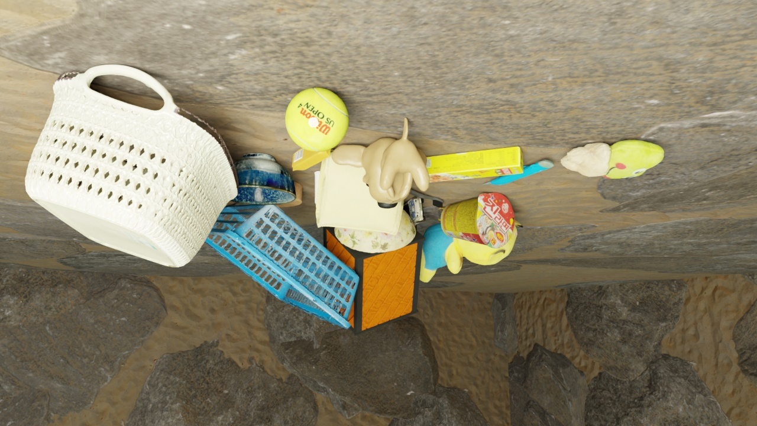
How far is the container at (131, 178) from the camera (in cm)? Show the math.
Opposite edges: (57, 79), (234, 197)
Physical span: about 23.9 cm
Span in the image = sqrt((234 - 57)^2 + (197 - 79)^2) = 213 px
Focal length: about 540 px
Depth = focal length * physical span / span in the image = 540 * 23.9 / 213 = 60.6 cm
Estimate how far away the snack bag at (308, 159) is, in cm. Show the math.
Opposite edges: (293, 155), (330, 155)
Physical span: about 5.0 cm
Span in the image = 330 - 293 = 37 px
Depth = focal length * physical span / span in the image = 540 * 5.0 / 37 = 73.0 cm
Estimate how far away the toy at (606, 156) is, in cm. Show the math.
Opposite edges: (561, 163), (664, 153)
Physical span: about 13.8 cm
Span in the image = sqrt((664 - 561)^2 + (163 - 153)^2) = 103 px
Depth = focal length * physical span / span in the image = 540 * 13.8 / 103 = 72.3 cm
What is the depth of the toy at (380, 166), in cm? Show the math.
Opposite edges: (331, 158), (408, 127)
Physical span: about 10.4 cm
Span in the image = sqrt((408 - 331)^2 + (158 - 127)^2) = 83 px
Depth = focal length * physical span / span in the image = 540 * 10.4 / 83 = 67.7 cm
